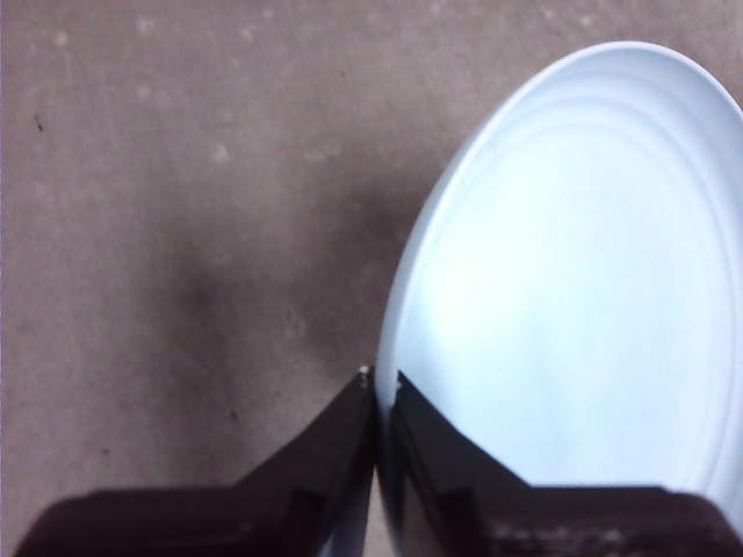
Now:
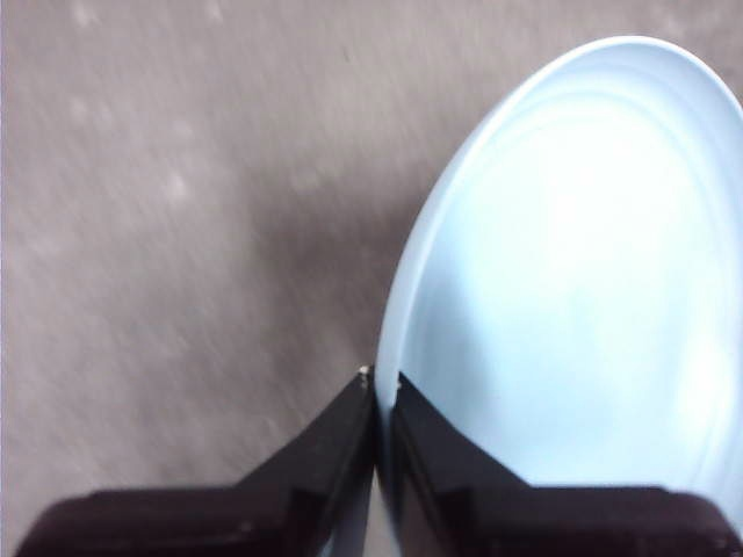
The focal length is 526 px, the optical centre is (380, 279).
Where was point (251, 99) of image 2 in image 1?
[275, 97]
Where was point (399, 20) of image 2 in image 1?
[382, 53]
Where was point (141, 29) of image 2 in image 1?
[189, 39]
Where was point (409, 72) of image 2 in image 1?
[389, 90]
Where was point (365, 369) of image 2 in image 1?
on the gripper
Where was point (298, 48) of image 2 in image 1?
[309, 65]
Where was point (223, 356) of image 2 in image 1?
[258, 268]
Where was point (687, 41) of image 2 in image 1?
hidden
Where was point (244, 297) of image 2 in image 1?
[272, 230]
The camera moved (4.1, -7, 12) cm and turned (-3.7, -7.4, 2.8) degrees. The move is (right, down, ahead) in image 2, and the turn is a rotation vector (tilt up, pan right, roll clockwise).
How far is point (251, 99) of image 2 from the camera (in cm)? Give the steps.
Same point in image 1: (275, 97)
Lens distortion: small
Corrected for the turn = (275, 97) rotated by (3.7, 7.4, -2.8) degrees = (333, 66)
Parallax in x = 333 - 251 = 82 px
Pixels from centre = 333 - 380 = -47 px
Depth = (focal length * move right - pixels from centre * move ahead) / parallax = (526 * 4.1 - (-47) * 12) / 82 = (2156.6 - (-564)) / 82 = 2720.6 / 82 = 33.2 cm
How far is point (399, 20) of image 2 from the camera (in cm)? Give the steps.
Same point in image 1: (382, 53)
Lens distortion: small
Corrected for the turn = (382, 53) rotated by (3.7, 7.4, -2.8) degrees = (439, 8)
Parallax in x = 439 - 399 = 40 px
Pixels from centre = 439 - 380 = 59 px
Depth = (focal length * move right - pixels from centre * move ahead) / parallax = (526 * 4.1 - 59 * 12) / 40 = (2156.6 - 708) / 40 = 1448.6 / 40 = 36.2 cm
